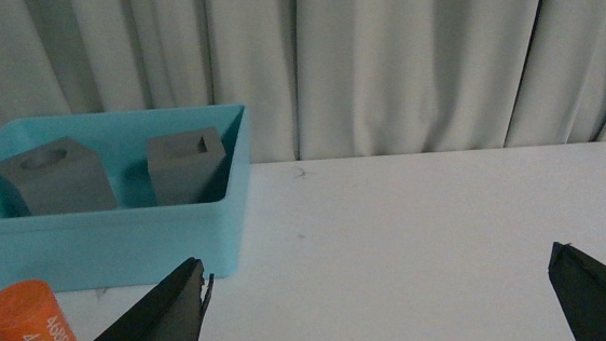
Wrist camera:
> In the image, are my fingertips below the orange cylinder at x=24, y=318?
no
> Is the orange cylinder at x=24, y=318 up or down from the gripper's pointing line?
down
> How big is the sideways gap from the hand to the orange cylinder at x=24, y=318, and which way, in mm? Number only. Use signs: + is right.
-230
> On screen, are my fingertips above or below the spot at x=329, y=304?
above
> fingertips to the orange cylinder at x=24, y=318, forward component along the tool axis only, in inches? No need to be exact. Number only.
5
